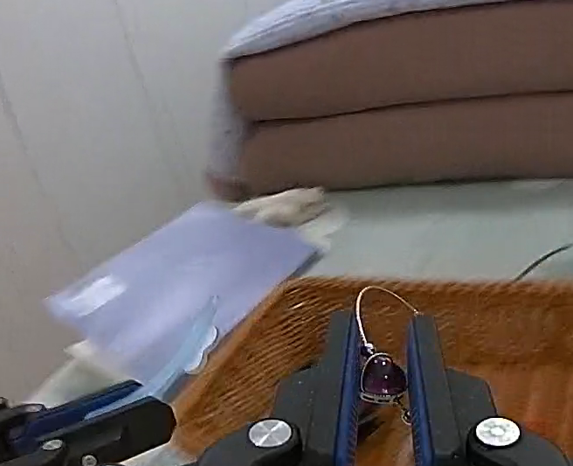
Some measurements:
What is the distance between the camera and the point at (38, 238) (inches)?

47.1

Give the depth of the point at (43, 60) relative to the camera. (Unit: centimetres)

116.8

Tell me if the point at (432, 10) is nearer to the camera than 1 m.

Yes

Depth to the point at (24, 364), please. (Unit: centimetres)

115.4

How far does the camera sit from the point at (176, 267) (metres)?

0.578

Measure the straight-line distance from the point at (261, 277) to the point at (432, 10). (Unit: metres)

0.368

